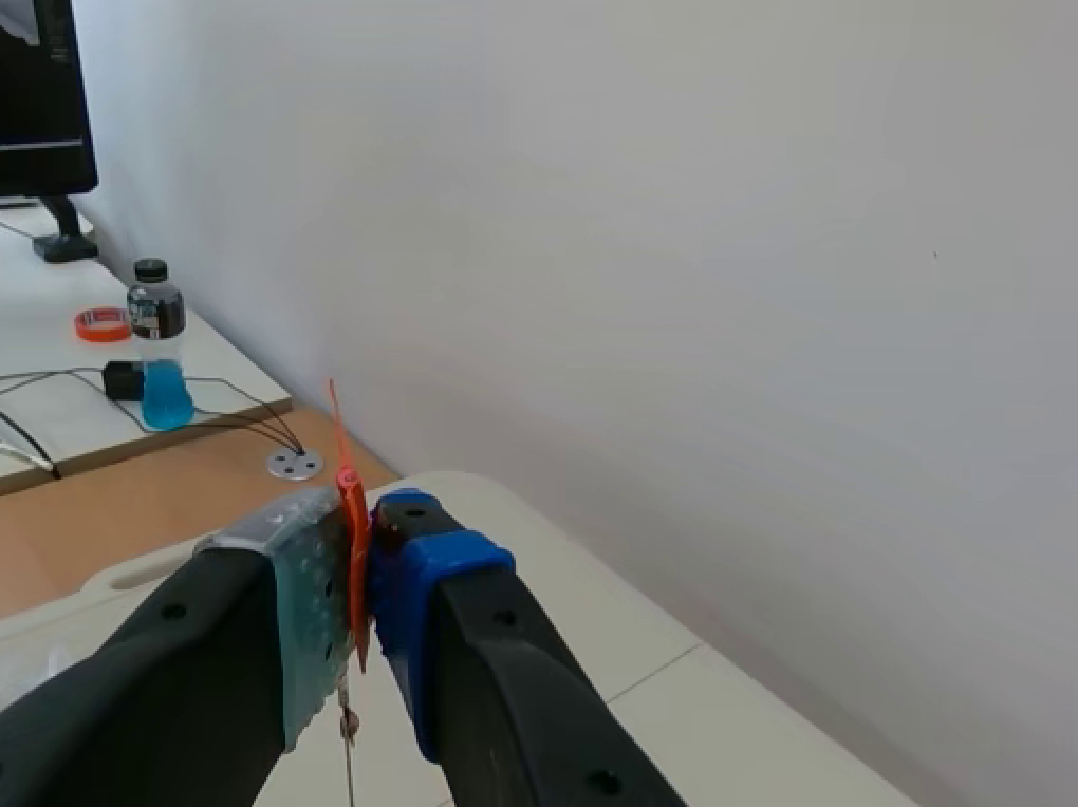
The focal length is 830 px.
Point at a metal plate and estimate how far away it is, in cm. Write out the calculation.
Position in the image: (292, 465)
Edge pixels: (267, 463), (322, 467)
Apparent size = sqrt((322 - 267)^2 + (467 - 463)^2) = 55 px
Real size ≈ 7.2 cm
Distance = focal length * real size / apparent size = 830 * 7.2 / 55 = 108.7 cm
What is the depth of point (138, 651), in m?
0.081
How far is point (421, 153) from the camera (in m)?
0.857
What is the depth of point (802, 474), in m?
0.631
